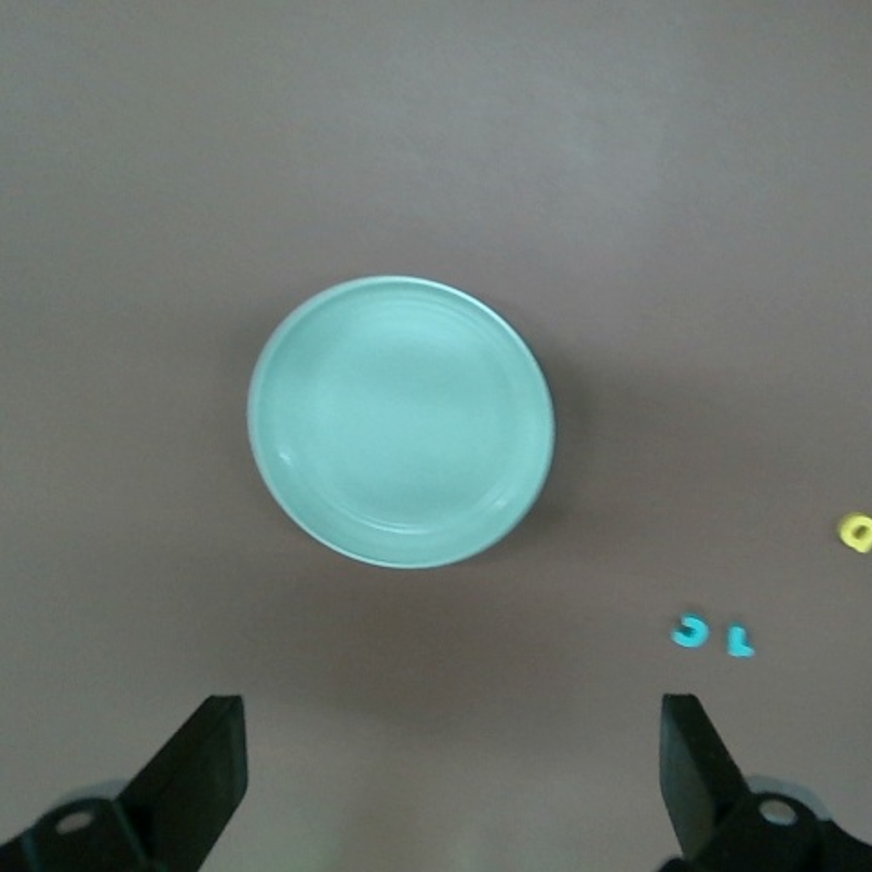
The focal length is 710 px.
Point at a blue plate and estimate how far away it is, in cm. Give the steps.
Pixel: (404, 416)
Opposite edges: (292, 313), (508, 529)
Apparent size = sqrt((508 - 292)^2 + (529 - 313)^2) = 305 px
True size: about 19.8 cm
Depth = focal length * true size / apparent size = 710 * 19.8 / 305 = 46.1 cm
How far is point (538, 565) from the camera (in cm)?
51.3
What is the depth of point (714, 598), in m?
0.519
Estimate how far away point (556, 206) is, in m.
0.442
